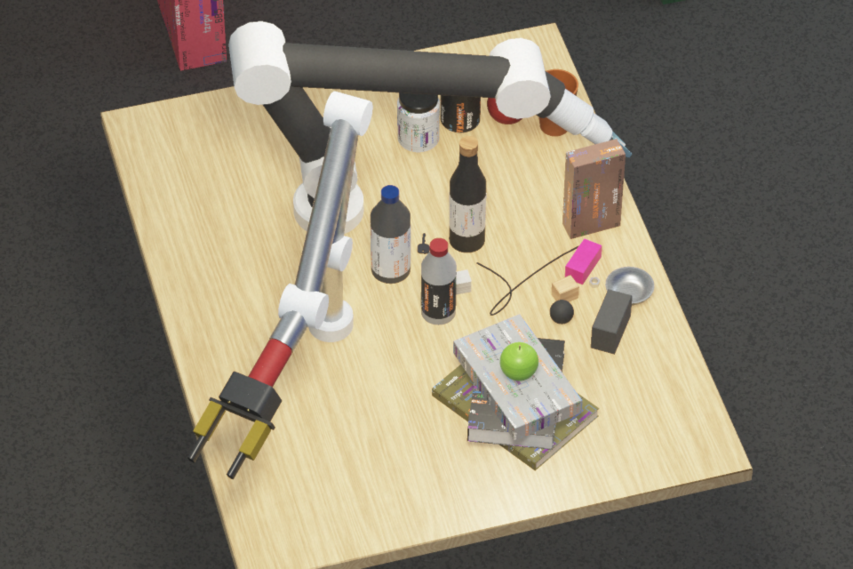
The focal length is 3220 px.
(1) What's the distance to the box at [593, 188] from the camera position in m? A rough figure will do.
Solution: Around 5.2 m.
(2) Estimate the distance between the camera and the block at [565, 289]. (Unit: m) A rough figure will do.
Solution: Around 5.2 m.
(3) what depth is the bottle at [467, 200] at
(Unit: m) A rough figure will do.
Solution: Around 5.2 m.
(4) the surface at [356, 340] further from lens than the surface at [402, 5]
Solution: No.
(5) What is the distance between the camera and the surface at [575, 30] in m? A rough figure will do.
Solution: Around 6.6 m.
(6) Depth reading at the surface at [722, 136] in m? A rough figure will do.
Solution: Around 6.4 m.
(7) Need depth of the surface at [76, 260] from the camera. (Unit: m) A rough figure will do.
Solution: Around 6.2 m.
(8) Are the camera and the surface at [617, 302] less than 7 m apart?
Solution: Yes.
